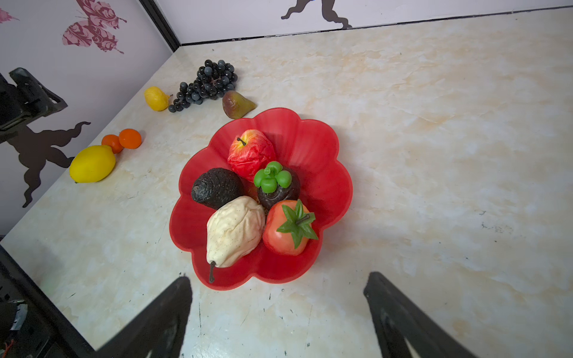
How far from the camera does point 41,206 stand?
0.473 metres

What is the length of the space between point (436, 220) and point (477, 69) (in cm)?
26.9

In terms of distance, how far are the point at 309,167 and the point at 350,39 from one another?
0.344 metres

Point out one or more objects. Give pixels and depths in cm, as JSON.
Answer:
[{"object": "dark green-capped fruit", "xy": [277, 186], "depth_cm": 25.7}, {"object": "red apple", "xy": [251, 153], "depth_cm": 27.9}, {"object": "red flower-shaped fruit bowl", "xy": [319, 173], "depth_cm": 28.5}]

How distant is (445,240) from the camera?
0.226 meters

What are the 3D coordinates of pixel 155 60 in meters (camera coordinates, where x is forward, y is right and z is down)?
(0.726, -0.447, -0.378)

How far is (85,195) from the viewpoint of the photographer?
44.9 cm

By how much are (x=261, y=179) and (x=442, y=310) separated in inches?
8.98

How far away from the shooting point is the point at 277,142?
34.2 centimetres

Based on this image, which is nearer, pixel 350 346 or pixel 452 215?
pixel 350 346

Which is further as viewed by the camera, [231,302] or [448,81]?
[448,81]

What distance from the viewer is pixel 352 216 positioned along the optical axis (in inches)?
10.46

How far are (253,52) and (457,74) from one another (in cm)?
46.3

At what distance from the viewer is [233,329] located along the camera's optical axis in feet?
0.783

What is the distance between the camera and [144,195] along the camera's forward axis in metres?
0.396

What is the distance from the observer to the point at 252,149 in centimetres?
27.9

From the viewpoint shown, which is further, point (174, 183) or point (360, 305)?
point (174, 183)

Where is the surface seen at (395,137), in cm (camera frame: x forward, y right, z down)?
(30.7, 17.8, -4.9)
